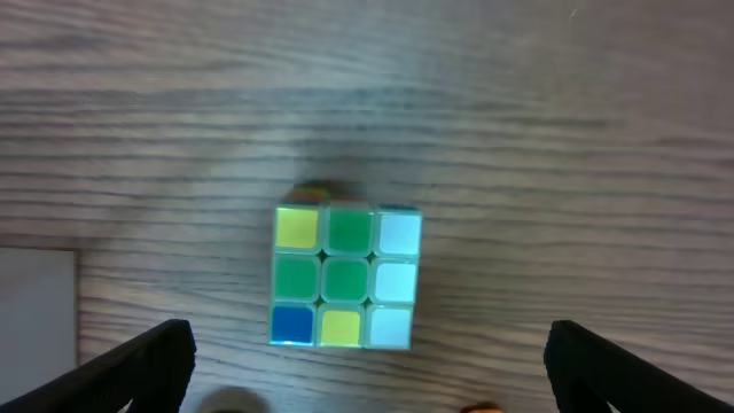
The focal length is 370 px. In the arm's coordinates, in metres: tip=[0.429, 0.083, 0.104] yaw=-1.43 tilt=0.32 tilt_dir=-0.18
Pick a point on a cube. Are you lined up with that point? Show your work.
Cube: at (388, 326)
Spot straight below the gripper: (350, 278)
Gap right in the picture ≈ 0.015 m
Gap up in the picture ≈ -0.020 m
Picture right, in the arm's axes = (cos(yaw), sin(yaw)) = (cos(-1.43), sin(-1.43)) = (0.140, -0.990)
Picture up, in the arm's axes = (-sin(yaw), cos(yaw)) = (0.990, 0.140)
Move = gap right · picture right + gap up · picture up = 0.015 · (0.140, -0.990) + (-0.020) · (0.990, 0.140) = (-0.018, -0.018) m
Goal = tip + move = (0.429, 0.083) + (-0.018, -0.018) = (0.411, 0.065) m
Length of the move = √((-0.018)² + (-0.018)²) = 0.025 m
Lined up (within 0.02 m)? 0.025 ≥ 0.02, so no
